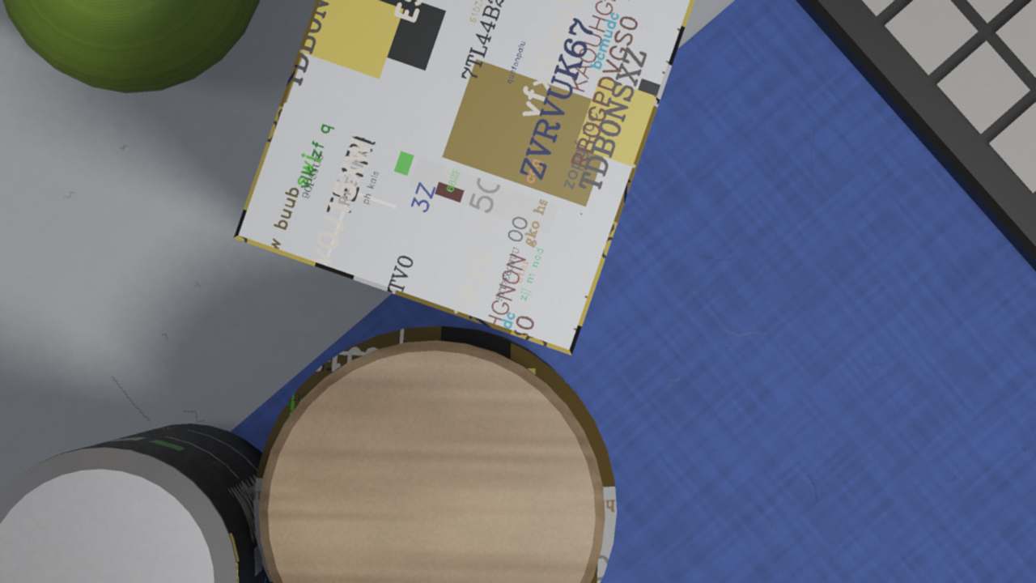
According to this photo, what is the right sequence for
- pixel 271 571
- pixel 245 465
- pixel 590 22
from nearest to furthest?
pixel 590 22, pixel 271 571, pixel 245 465

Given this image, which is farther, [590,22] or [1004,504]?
[1004,504]

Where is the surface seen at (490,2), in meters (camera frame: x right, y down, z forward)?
(-0.005, -0.052, 0.448)

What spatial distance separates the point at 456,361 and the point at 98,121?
0.163 metres

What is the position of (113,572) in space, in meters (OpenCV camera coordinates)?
(-0.078, 0.054, 0.480)

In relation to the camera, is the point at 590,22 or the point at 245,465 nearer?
the point at 590,22

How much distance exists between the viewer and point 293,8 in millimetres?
616

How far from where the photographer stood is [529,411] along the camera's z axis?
0.493 m

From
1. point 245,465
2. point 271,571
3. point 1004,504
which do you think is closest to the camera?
point 271,571

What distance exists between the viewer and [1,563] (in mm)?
480

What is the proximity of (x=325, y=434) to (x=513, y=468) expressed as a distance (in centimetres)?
3.8

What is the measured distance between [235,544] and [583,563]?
6.9cm

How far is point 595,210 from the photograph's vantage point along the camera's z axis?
44.7cm

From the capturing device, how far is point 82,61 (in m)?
0.571

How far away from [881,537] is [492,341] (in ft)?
0.486

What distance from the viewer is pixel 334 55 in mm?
448

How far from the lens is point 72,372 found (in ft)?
2.016

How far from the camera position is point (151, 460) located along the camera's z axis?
483mm

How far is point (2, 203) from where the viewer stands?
61.5 cm

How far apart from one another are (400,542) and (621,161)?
0.096 m

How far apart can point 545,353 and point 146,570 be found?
0.527ft

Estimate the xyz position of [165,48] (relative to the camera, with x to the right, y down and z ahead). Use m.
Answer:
(-0.081, -0.056, 0.568)

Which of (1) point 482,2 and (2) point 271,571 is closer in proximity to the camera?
(1) point 482,2
